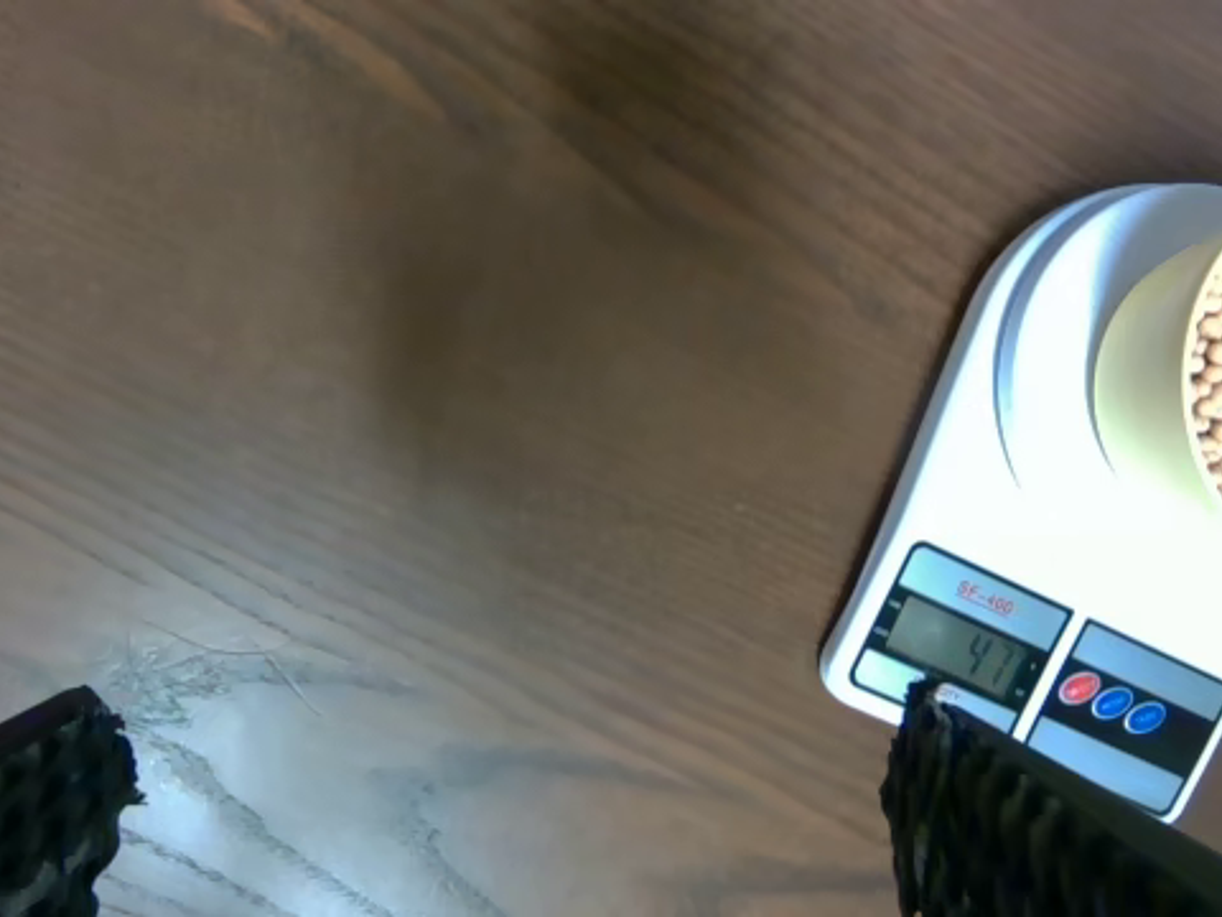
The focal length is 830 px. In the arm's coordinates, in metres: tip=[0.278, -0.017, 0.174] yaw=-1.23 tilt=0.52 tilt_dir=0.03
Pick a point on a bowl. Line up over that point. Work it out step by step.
Bowl: pixel (1146, 352)
Going straight down, the gripper lands at: (418, 583)
Offset right in the picture: about 0.208 m
Offset up in the picture: about 0.073 m
Picture right, in the arm's axes = (cos(yaw), sin(yaw)) = (cos(-1.23), sin(-1.23)) = (0.334, -0.942)
Picture up, in the arm's axes = (-sin(yaw), cos(yaw)) = (0.942, 0.334)
Move = offset right * picture right + offset up * picture up = 0.208 * (0.334, -0.942) + 0.073 * (0.942, 0.334) = (0.138, -0.172) m
New position = tip + move = (0.278, -0.017) + (0.138, -0.172) = (0.416, -0.189) m
Length of the move = sqrt(0.138^2 + (-0.172)^2) = 0.221 m
Lined up before moving (within 0.02 m)? 0.221 >= 0.02, so no
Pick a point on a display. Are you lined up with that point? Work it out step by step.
Display: pixel (976, 653)
Going straight down, the gripper lands at: (418, 583)
Offset right in the picture: about 0.192 m
Offset up in the picture: about -0.025 m
Picture right, in the arm's axes = (cos(yaw), sin(yaw)) = (cos(-1.23), sin(-1.23)) = (0.334, -0.942)
Picture up, in the arm's axes = (-sin(yaw), cos(yaw)) = (0.942, 0.334)
Move = offset right * picture right + offset up * picture up = 0.192 * (0.334, -0.942) + (-0.025) * (0.942, 0.334) = (0.041, -0.189) m
New position = tip + move = (0.278, -0.017) + (0.041, -0.189) = (0.319, -0.206) m
Length of the move = sqrt(0.041^2 + (-0.189)^2) = 0.193 m
Lined up (within 0.02 m)? 0.193 >= 0.02, so no
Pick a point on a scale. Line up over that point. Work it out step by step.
Scale: pixel (1055, 589)
Going straight down, the gripper lands at: (418, 583)
Offset right in the picture: about 0.220 m
Offset up in the picture: about -0.003 m
Picture right, in the arm's axes = (cos(yaw), sin(yaw)) = (cos(-1.23), sin(-1.23)) = (0.334, -0.942)
Picture up, in the arm's axes = (-sin(yaw), cos(yaw)) = (0.942, 0.334)
Move = offset right * picture right + offset up * picture up = 0.220 * (0.334, -0.942) + (-0.003) * (0.942, 0.334) = (0.071, -0.208) m
New position = tip + move = (0.278, -0.017) + (0.071, -0.208) = (0.349, -0.225) m
Length of the move = sqrt(0.071^2 + (-0.208)^2) = 0.220 m
Lined up before moving (within 0.02 m)? 0.220 >= 0.02, so no
